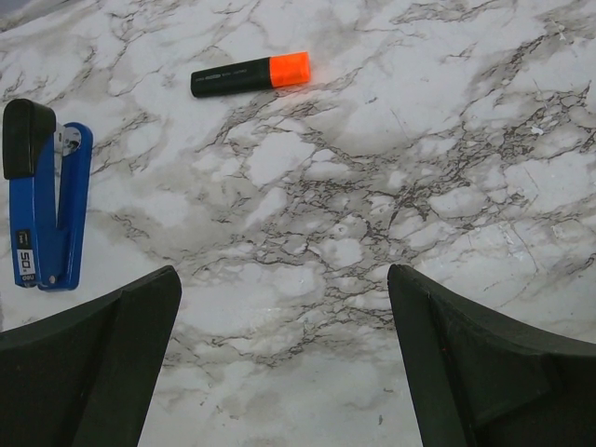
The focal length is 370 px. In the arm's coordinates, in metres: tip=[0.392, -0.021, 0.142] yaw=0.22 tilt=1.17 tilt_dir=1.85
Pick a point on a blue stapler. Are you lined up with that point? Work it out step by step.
Blue stapler: at (47, 214)
Going straight down, the gripper lands at: (316, 302)
Offset right in the picture ≈ -0.207 m
Offset up in the picture ≈ 0.069 m
Picture right, in the arm's axes = (cos(yaw), sin(yaw)) = (cos(0.22), sin(0.22)) = (0.976, 0.218)
Picture up, in the arm's axes = (-sin(yaw), cos(yaw)) = (-0.218, 0.976)
Move = offset right × picture right + offset up × picture up = -0.207 × (0.976, 0.218) + 0.069 × (-0.218, 0.976) = (-0.217, 0.022) m
New position = tip + move = (0.392, -0.021) + (-0.217, 0.022) = (0.175, 0.001) m
Distance to move = √((-0.217)² + 0.022²) = 0.218 m
Lined up (within 0.02 m)? 0.218 ≥ 0.02, so no
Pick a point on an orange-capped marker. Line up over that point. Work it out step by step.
Orange-capped marker: at (250, 75)
Going straight down, the gripper lands at: (316, 302)
Offset right in the picture ≈ -0.050 m
Offset up in the picture ≈ 0.188 m
Picture right, in the arm's axes = (cos(yaw), sin(yaw)) = (cos(0.22), sin(0.22)) = (0.976, 0.218)
Picture up, in the arm's axes = (-sin(yaw), cos(yaw)) = (-0.218, 0.976)
Move = offset right × picture right + offset up × picture up = -0.050 × (0.976, 0.218) + 0.188 × (-0.218, 0.976) = (-0.090, 0.173) m
New position = tip + move = (0.392, -0.021) + (-0.090, 0.173) = (0.302, 0.152) m
Distance to move = √((-0.090)² + 0.173²) = 0.195 m
Lined up already (within 0.02 m)? 0.195 ≥ 0.02, so no
